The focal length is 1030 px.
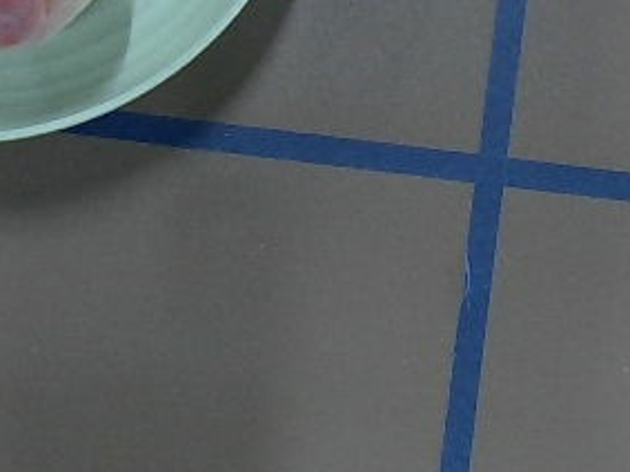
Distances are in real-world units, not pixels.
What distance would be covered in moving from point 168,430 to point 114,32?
141 millimetres

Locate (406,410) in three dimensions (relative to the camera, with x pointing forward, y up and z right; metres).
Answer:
(0.359, -0.062, 0.032)

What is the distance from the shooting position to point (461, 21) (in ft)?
1.22

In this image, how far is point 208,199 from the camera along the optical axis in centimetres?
36.7

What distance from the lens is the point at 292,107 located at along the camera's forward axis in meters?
0.37

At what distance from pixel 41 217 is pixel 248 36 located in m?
0.10

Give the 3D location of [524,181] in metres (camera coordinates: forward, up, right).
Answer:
(0.366, 0.019, 0.075)

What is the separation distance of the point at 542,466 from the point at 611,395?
3.5 centimetres

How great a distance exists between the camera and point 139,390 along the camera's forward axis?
361 millimetres

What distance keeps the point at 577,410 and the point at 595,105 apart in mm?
109

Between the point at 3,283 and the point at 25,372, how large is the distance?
32 millimetres

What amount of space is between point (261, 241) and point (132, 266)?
0.05 metres

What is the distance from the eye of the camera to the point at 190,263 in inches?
14.38

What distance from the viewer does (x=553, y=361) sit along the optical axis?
0.36 m

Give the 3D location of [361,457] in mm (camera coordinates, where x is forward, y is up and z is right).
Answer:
(357, -78, 16)

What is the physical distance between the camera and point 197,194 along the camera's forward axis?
14.47 inches

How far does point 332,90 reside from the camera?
0.37m

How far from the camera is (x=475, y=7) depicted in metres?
0.37
